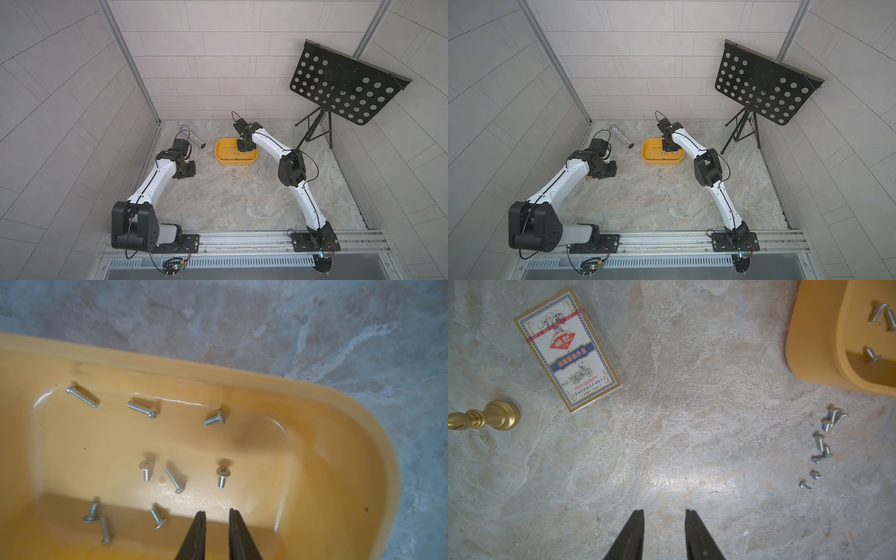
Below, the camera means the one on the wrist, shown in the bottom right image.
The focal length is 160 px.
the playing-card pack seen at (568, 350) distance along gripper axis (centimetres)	9
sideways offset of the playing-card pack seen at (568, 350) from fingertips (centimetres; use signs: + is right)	-9
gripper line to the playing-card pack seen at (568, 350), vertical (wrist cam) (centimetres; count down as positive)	-8
